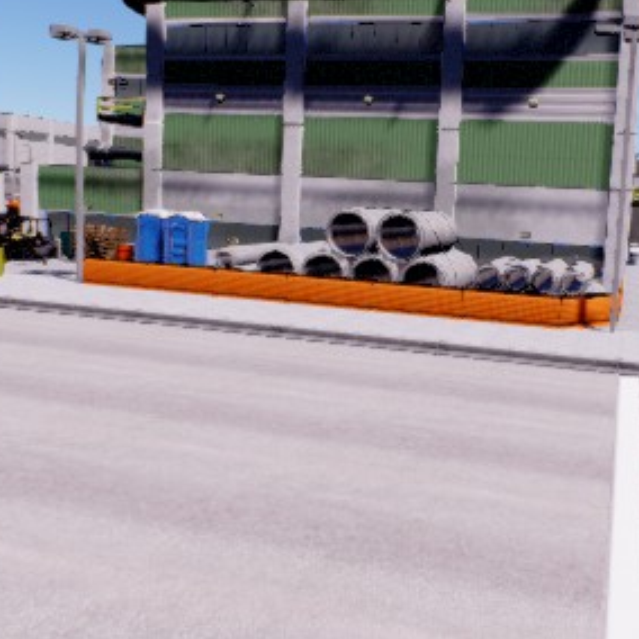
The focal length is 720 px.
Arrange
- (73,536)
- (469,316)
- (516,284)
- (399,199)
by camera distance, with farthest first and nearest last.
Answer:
1. (399,199)
2. (516,284)
3. (469,316)
4. (73,536)

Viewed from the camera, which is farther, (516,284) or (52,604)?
(516,284)

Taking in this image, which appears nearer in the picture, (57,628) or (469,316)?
(57,628)

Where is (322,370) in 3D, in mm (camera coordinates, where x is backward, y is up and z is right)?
(-18066, -1186, 199)

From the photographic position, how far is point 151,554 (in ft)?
29.6

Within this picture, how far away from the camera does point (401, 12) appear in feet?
108

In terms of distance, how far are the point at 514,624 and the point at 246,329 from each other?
16.2 metres

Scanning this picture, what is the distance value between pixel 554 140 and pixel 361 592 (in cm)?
2730

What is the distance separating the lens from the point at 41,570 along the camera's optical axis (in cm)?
873

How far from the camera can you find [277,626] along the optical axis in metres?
7.50

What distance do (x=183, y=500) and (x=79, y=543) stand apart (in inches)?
60.2

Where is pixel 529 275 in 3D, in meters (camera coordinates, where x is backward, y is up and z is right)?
(-26.74, 1.73, 8.17)

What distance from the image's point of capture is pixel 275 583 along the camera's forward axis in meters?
8.30

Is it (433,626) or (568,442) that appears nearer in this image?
(433,626)

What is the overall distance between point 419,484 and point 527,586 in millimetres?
3039

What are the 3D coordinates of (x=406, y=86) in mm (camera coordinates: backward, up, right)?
(-33339, 11153, 4217)

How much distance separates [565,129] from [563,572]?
2638cm

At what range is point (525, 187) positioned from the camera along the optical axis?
31.7 metres

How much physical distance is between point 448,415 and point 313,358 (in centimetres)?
561

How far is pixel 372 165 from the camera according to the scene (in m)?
34.6

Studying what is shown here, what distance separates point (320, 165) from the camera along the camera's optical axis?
35.7 metres

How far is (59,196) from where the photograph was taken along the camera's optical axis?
139ft

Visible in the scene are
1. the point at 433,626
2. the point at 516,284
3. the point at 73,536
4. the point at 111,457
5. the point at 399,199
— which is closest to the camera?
the point at 433,626
